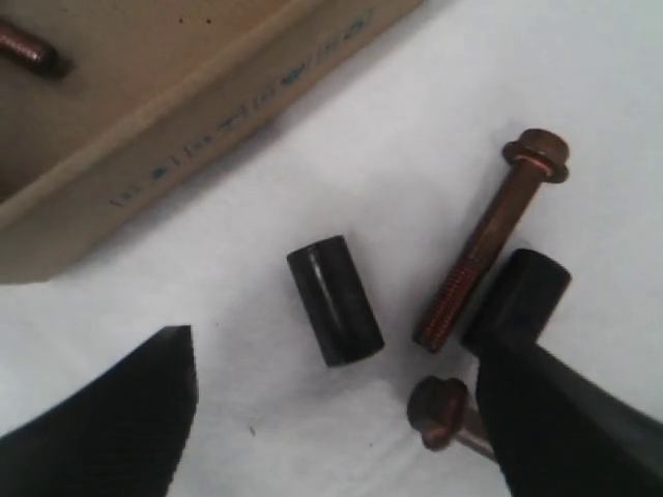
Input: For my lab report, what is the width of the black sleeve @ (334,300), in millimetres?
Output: 16 mm.
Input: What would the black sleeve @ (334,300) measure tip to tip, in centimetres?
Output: 3.1 cm.
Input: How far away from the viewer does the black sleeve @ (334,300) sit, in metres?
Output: 0.127 m.
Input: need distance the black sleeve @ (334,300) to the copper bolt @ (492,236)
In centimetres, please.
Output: 4.7 cm.
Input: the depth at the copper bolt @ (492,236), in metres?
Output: 0.139 m.
